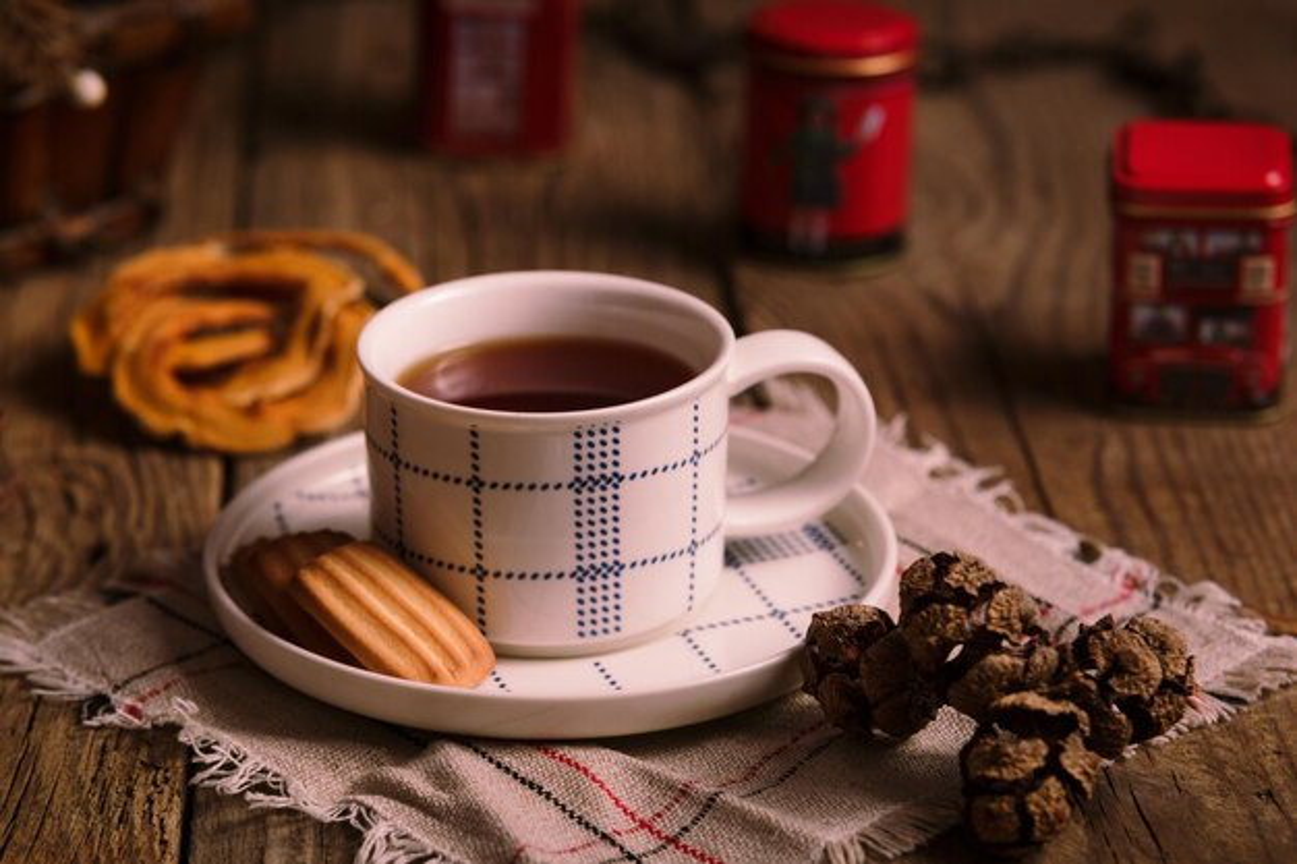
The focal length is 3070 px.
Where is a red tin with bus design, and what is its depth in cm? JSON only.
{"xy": [1200, 266], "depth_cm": 81.0}
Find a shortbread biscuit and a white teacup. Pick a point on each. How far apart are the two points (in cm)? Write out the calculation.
Shortbread biscuit: pixel (392, 616), depth ≈ 65.1 cm
White teacup: pixel (583, 471), depth ≈ 64.8 cm
Gap across the image ≈ 5.1 cm
Depth gap = 65.1 - 64.8 = 0.3 cm
Distance = √(gap across the image² + depth gap²) = √(5.1² + 0.3²) = 5.1 cm
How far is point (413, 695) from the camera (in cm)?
64.0
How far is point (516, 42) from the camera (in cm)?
100.9
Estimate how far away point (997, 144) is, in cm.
106.3
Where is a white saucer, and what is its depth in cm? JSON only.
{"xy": [583, 684], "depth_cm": 65.8}
